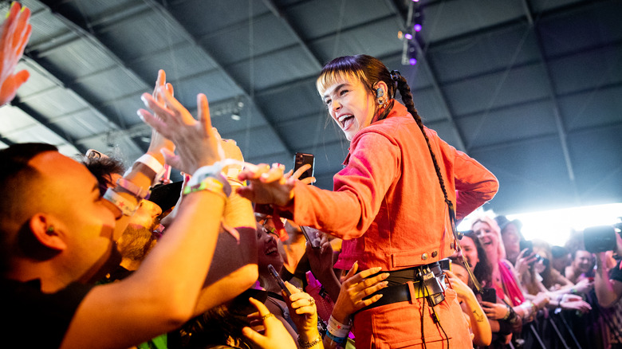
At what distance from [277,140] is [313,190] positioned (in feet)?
38.6

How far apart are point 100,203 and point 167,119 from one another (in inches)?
12.6

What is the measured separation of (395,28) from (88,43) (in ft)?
24.2

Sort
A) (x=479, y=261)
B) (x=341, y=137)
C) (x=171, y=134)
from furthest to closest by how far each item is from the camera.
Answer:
(x=479, y=261) > (x=341, y=137) > (x=171, y=134)

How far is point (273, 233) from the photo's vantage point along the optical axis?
2859mm

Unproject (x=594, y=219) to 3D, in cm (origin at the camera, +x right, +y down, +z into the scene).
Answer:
(735, 117, 1143)

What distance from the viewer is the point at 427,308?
1.56 m

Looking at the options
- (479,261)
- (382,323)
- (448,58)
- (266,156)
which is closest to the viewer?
(382,323)

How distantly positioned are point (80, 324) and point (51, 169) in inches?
16.8

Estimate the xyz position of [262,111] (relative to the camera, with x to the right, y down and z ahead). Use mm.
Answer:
(-1355, -1780, 12375)

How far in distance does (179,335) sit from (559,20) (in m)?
10.4

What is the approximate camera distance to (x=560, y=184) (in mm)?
11750

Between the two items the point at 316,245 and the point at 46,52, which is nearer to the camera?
the point at 316,245

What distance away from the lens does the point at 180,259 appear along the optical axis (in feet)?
3.32

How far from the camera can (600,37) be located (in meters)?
9.54

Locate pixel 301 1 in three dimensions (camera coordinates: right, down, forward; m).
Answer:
(-0.22, -3.74, 9.51)

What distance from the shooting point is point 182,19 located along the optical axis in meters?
10.1

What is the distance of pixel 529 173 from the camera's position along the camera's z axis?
1194cm

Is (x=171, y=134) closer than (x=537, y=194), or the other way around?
(x=171, y=134)

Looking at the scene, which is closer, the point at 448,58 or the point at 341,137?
the point at 341,137

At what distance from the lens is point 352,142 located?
168 centimetres

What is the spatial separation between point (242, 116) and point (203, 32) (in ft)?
9.30

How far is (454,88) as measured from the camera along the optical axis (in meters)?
11.0
